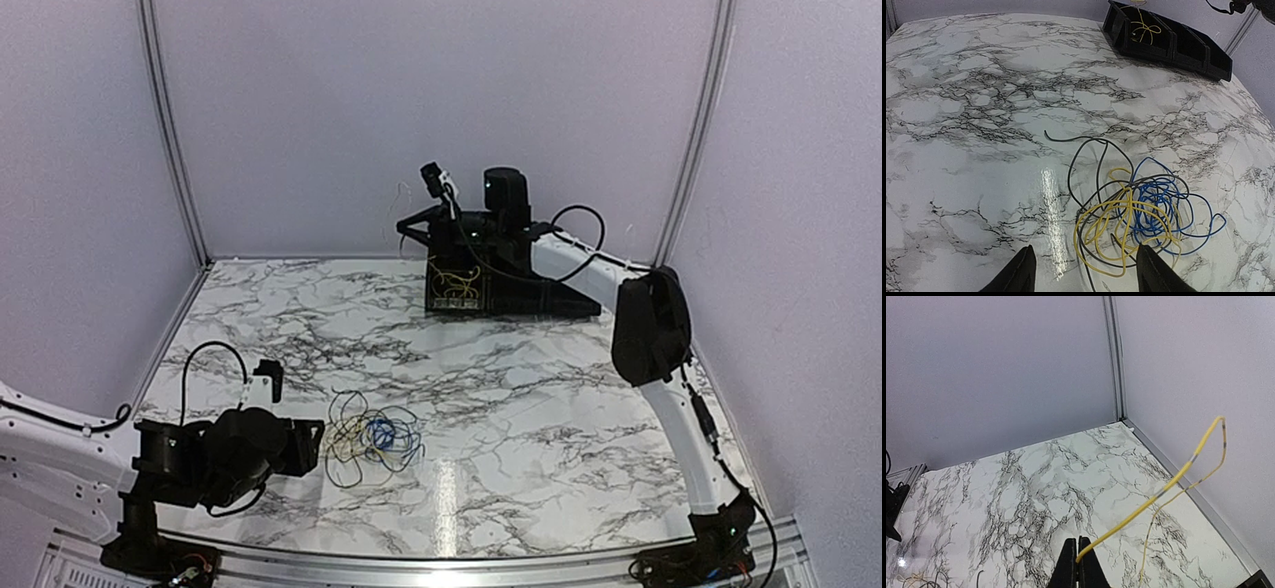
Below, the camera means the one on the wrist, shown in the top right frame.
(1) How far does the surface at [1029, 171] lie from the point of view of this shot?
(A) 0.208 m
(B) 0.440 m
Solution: (A)
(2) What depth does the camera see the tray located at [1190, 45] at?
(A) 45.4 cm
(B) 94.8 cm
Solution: (A)
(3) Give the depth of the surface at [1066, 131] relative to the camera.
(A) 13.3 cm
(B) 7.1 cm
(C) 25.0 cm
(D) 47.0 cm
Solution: (C)
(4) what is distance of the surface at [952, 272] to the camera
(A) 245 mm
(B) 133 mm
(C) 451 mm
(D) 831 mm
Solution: (B)
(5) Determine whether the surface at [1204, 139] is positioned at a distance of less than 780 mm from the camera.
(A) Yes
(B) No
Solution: (A)
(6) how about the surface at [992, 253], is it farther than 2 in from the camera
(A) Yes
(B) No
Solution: (A)
